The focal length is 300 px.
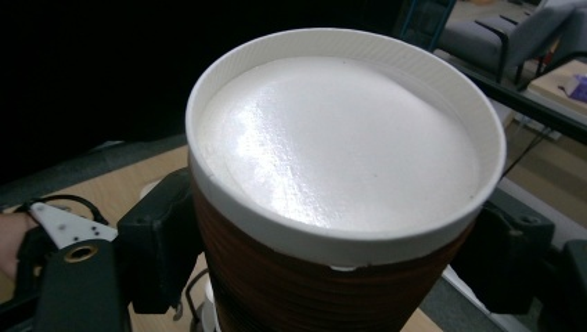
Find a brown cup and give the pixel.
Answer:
[326,275]

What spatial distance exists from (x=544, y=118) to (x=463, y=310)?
3.085 feet

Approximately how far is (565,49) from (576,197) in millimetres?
710

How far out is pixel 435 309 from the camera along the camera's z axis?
1.278m

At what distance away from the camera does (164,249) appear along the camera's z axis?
0.067 meters

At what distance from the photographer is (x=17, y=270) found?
0.330m

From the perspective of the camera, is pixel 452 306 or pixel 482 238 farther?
pixel 452 306

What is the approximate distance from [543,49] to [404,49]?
2.153m

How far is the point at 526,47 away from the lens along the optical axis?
5.234 feet

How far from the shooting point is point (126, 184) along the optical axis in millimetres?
661

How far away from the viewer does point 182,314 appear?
19.01 inches

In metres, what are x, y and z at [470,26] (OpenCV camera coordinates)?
(1.029, -0.806, 1.731)

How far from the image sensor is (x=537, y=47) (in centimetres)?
160.0

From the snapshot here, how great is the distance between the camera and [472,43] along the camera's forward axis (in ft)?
5.598

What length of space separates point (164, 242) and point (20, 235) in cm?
40.1

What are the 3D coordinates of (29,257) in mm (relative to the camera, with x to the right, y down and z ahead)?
(-294, 104, 335)

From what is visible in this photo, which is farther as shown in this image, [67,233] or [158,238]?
[67,233]

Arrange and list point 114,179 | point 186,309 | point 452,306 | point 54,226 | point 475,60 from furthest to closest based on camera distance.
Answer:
point 475,60
point 452,306
point 114,179
point 186,309
point 54,226
